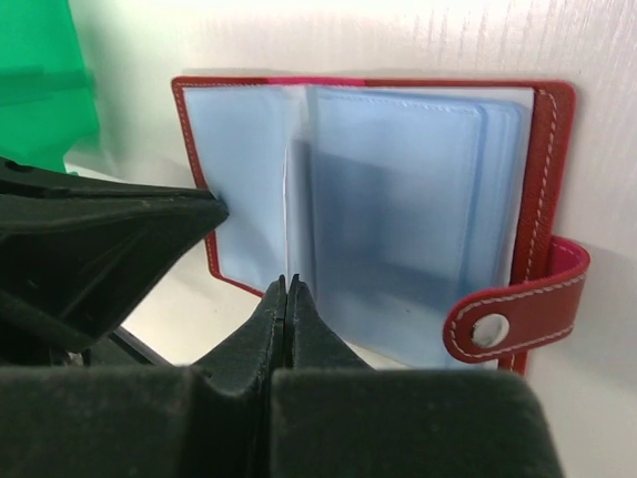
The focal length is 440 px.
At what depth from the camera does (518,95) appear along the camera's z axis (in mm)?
112

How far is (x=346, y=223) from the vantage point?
6.33 inches

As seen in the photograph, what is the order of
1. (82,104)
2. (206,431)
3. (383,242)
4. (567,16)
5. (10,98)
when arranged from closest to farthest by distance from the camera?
(206,431), (567,16), (383,242), (10,98), (82,104)

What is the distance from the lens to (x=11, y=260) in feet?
0.503

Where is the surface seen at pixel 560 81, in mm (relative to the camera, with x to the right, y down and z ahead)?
(60, -39, 108)

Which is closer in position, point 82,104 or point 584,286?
point 584,286

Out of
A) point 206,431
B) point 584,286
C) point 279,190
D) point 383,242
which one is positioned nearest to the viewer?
point 206,431

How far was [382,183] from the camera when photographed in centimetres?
14.4

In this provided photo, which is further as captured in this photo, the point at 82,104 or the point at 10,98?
the point at 82,104

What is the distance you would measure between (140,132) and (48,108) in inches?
1.98

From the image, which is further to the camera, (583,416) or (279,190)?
(279,190)

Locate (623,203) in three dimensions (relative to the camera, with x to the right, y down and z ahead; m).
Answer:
(0.076, -0.009, 0.110)

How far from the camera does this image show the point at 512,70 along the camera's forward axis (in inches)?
4.50

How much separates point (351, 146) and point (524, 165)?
0.180ft

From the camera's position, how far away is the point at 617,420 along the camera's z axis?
0.429 feet

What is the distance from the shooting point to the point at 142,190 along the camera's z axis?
0.596ft

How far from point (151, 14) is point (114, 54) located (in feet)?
0.140

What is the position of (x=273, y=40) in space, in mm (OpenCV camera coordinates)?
(-17, -73, 158)

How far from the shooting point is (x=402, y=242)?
0.148m

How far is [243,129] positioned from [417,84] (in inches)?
3.05

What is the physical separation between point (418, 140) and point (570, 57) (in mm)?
43

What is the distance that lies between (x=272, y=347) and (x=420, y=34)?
97mm

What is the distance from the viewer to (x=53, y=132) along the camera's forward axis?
0.778 ft
